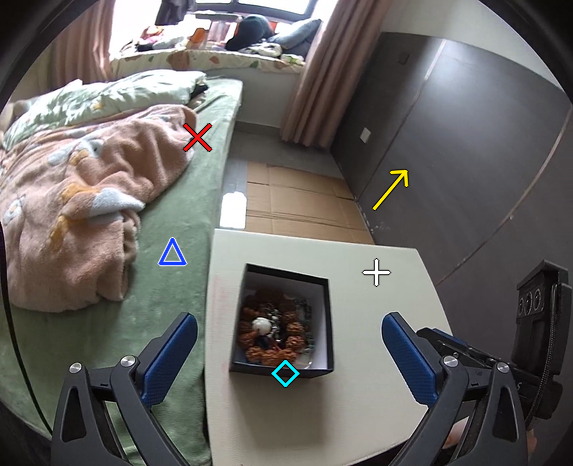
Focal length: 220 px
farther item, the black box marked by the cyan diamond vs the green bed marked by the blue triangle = the green bed
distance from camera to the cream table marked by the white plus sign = 0.379m
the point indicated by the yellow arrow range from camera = 0.907m
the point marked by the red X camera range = 0.505m
